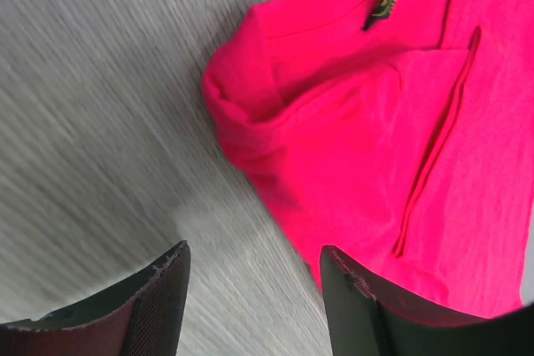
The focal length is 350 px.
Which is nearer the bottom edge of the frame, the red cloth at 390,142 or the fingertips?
the fingertips
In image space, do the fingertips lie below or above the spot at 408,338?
above
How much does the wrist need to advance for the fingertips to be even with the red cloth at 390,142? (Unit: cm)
about 7.7 centimeters
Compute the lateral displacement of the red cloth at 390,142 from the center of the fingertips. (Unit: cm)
right: 7.6 centimeters
